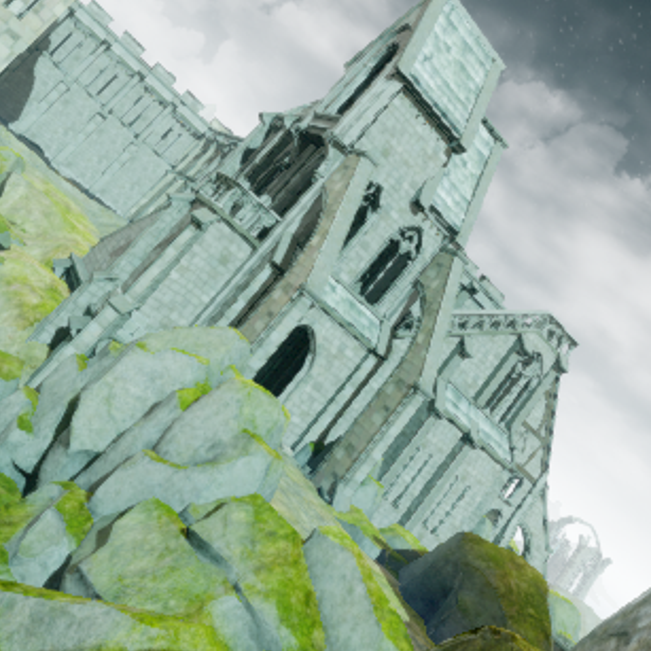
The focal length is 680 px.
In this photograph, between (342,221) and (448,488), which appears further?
(448,488)

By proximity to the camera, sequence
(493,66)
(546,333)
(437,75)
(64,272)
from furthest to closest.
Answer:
(546,333), (64,272), (493,66), (437,75)

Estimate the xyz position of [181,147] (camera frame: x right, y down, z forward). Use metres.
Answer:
(-13.03, -16.55, 61.26)

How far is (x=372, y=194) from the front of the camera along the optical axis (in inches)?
1271

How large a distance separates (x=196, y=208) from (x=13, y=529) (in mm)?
14175

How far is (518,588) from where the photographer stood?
23735 mm

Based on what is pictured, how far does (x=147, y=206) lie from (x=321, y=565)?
46.3 m

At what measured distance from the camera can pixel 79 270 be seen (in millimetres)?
33685

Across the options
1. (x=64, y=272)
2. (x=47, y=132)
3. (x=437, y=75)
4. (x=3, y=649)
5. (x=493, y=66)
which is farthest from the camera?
(x=47, y=132)

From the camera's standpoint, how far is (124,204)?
6061 centimetres

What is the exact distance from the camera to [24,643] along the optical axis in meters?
6.24

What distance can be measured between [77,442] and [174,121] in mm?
44588

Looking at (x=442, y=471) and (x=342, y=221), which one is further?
(x=442, y=471)

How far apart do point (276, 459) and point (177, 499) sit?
2.65 m

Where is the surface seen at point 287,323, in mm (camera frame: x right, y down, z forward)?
(-1261, -259, 24526)

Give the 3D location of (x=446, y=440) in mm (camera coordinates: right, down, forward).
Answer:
(6335, 5560, 35947)

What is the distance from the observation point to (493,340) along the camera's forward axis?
36492mm

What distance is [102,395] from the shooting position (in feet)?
73.5

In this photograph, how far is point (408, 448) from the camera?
34330mm

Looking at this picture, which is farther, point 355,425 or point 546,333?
point 546,333

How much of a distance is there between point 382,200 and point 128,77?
37178 mm

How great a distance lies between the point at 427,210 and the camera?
31.1m

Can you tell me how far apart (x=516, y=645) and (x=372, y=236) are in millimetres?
27743
